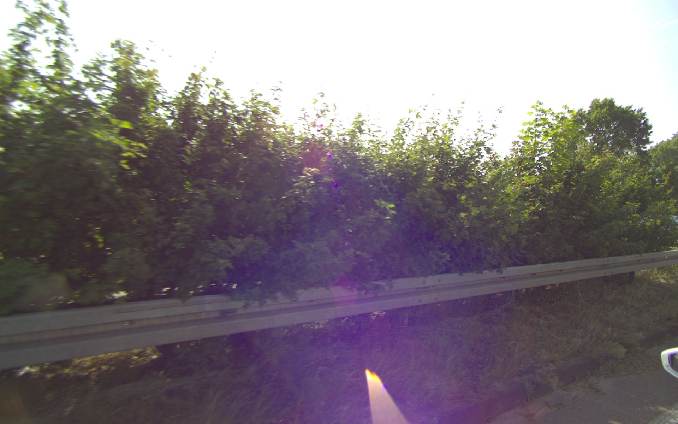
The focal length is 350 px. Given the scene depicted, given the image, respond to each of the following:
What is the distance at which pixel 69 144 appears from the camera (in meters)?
2.04

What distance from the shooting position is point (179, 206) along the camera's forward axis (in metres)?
2.56

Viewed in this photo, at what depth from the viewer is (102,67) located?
6.95 feet

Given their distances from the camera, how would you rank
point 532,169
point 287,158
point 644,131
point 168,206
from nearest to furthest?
point 168,206
point 287,158
point 532,169
point 644,131

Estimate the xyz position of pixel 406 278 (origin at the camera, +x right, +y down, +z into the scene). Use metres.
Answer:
(0.63, 0.60, 3.39)

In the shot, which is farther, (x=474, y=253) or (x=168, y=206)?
(x=474, y=253)

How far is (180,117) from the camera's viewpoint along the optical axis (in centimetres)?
279

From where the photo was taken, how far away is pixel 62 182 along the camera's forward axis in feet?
6.10

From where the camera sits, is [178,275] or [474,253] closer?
[178,275]

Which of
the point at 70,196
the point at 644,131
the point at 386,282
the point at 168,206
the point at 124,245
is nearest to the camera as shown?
the point at 70,196

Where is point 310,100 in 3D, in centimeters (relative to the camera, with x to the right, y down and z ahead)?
(-29, -105, 331)

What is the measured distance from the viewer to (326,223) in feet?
9.47

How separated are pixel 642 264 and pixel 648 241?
76cm

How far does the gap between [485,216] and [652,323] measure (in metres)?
2.87

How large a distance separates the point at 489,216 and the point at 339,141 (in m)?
1.80

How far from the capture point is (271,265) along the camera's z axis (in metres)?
2.54

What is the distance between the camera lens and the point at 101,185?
1.95 meters

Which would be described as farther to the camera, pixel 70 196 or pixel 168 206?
pixel 168 206

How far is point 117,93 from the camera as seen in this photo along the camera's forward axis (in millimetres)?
2716

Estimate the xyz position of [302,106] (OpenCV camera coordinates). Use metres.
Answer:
(-0.36, -0.95, 3.18)

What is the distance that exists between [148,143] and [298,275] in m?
1.29

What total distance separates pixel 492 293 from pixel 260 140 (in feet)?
11.6

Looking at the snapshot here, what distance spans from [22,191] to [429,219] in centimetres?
308
